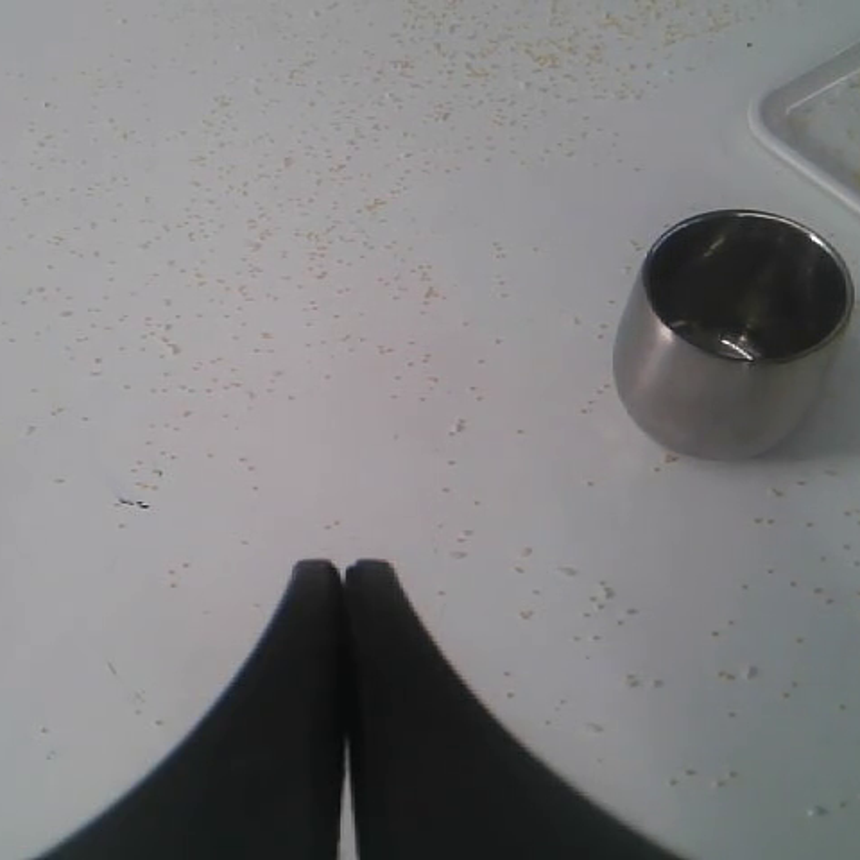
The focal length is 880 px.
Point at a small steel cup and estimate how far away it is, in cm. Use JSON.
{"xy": [739, 305], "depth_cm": 33.9}
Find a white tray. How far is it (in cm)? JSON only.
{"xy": [835, 120], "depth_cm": 42.8}
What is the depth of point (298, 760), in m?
0.07
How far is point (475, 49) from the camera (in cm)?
49.9
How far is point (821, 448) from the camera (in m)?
0.34
